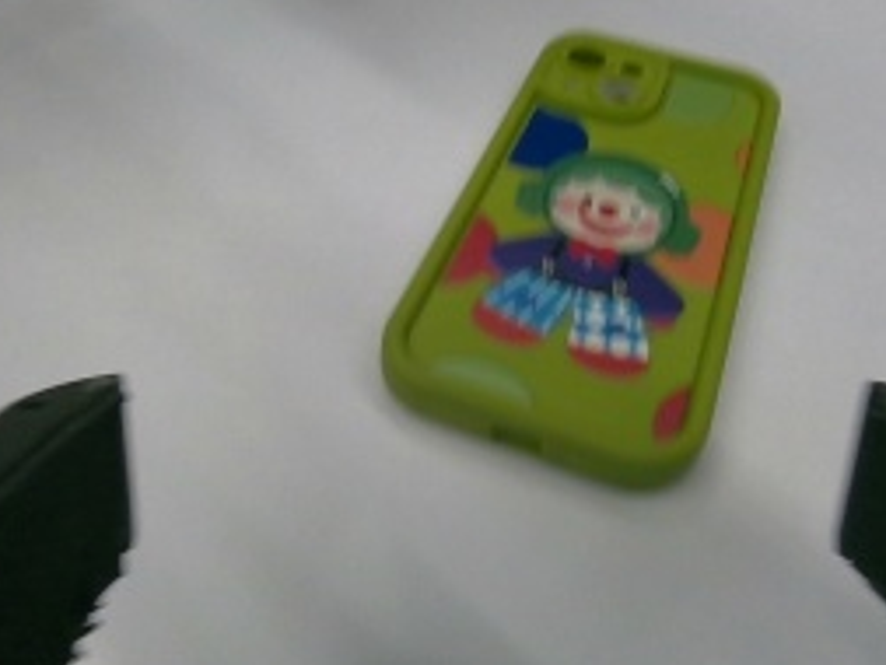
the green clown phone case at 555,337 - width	7.4 cm
